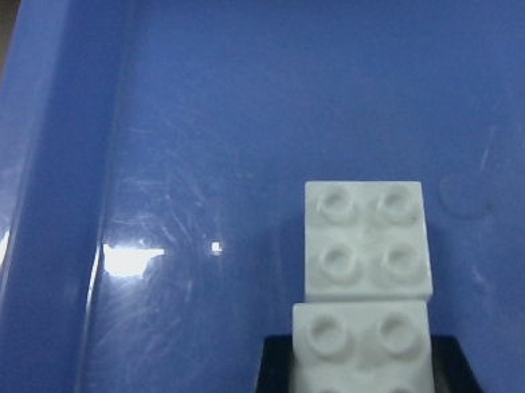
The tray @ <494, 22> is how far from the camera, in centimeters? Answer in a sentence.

In camera coordinates, the tray @ <494, 22> has a depth of 22.7 cm.

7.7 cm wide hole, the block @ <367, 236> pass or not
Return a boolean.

True

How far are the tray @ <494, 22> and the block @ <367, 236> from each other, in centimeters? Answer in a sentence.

From the tray @ <494, 22> to the block @ <367, 236> it is 10.8 cm.

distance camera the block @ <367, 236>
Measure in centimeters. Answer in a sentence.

The estimated depth of the block @ <367, 236> from the camera is 16.2 cm.

